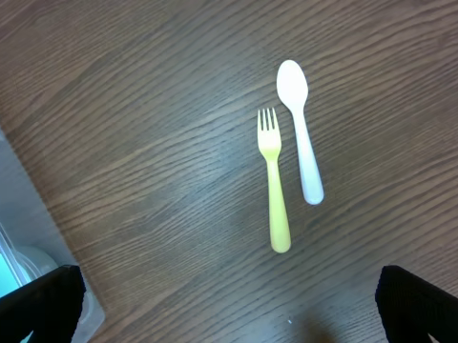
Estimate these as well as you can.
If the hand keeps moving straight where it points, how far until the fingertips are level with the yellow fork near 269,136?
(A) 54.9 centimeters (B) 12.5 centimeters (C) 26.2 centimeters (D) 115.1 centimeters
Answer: C
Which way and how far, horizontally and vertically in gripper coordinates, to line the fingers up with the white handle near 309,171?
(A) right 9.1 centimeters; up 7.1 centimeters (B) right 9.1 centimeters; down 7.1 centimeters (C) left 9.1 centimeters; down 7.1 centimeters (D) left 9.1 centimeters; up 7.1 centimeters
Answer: B
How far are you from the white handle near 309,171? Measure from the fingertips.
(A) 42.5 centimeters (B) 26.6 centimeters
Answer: B
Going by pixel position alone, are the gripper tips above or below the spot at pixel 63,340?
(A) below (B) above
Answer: B
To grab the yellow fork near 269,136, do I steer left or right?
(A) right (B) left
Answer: A
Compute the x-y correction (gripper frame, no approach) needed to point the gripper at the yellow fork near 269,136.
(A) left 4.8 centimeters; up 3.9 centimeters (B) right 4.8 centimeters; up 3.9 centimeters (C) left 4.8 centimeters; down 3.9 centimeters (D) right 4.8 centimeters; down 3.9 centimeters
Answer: D
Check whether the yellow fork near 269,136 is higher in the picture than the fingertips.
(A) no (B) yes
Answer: B
